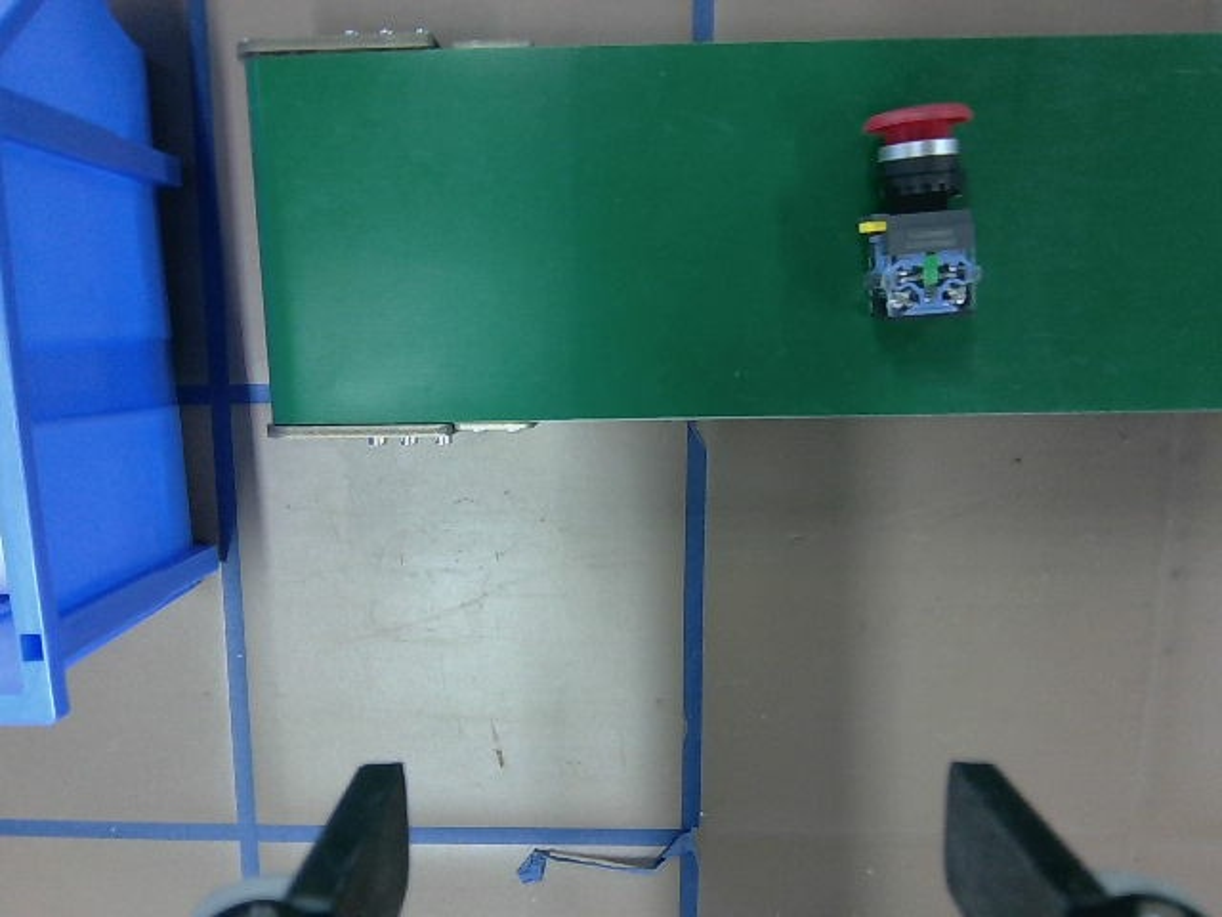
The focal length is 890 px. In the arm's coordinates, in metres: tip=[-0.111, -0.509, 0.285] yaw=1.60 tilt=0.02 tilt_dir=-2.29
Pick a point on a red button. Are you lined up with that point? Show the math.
Red button: at (921, 211)
Going straight down, the gripper lands at: (652, 516)
Gap right in the image: about 0.103 m
Gap up in the image: about 0.134 m
Image right, in the arm's axes = (cos(yaw), sin(yaw)) = (cos(1.60), sin(1.60)) = (-0.029, 1.000)
Image up, in the arm's axes = (-sin(yaw), cos(yaw)) = (-1.000, -0.029)
Move = gap right * image right + gap up * image up = 0.103 * (-0.029, 1.000) + 0.134 * (-1.000, -0.029) = (-0.137, 0.099) m
New position = tip + move = (-0.111, -0.509) + (-0.137, 0.099) = (-0.248, -0.410) m
Length of the move = sqrt((-0.137)^2 + 0.099^2) = 0.169 m
Lined up (within 0.02 m)? 0.169 >= 0.02, so no
